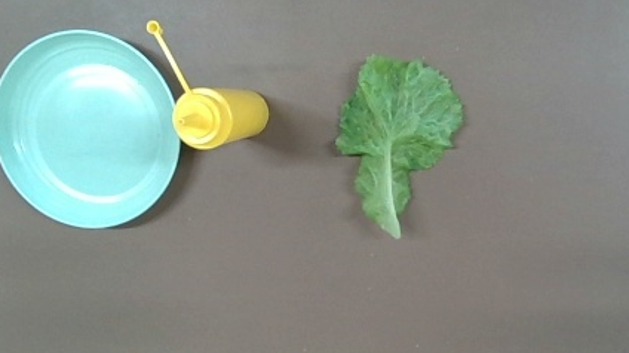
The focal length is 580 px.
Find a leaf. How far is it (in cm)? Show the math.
Location: (402, 114)
Endpoints: (357, 191), (430, 67)
Span in pixels = sqrt((430 - 357)**2 + (191 - 67)**2) = 144 px
Real span ~ 14.0 cm
Distance from the camera = focal length * real span / span in pixels = 580 * 14.0 / 144 = 56.4 cm
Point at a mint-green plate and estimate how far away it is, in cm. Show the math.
Location: (86, 141)
Endpoints: (71, 32), (98, 227)
Span in pixels = sqrt((98 - 71)**2 + (227 - 32)**2) = 197 px
Real span ~ 19.8 cm
Distance from the camera = focal length * real span / span in pixels = 580 * 19.8 / 197 = 58.3 cm
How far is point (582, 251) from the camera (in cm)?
57.9
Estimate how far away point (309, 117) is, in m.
0.579
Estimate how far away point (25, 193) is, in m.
0.594
